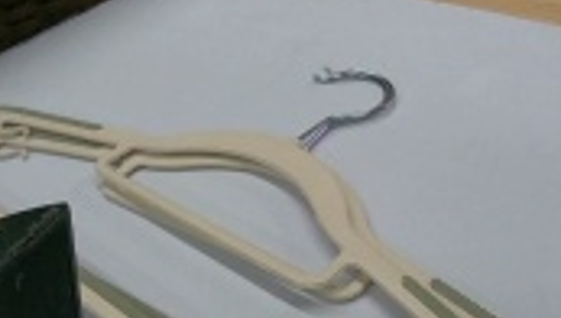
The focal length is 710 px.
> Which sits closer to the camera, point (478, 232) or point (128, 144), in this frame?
Should be point (478, 232).
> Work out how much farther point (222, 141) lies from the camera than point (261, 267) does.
Looks like 0.072 meters.
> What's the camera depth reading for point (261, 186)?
Estimated at 0.348 meters.
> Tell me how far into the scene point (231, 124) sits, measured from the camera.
It's roughly 0.394 meters from the lens.
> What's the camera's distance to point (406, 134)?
The camera is 0.362 meters from point (406, 134).
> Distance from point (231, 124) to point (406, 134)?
~0.097 meters
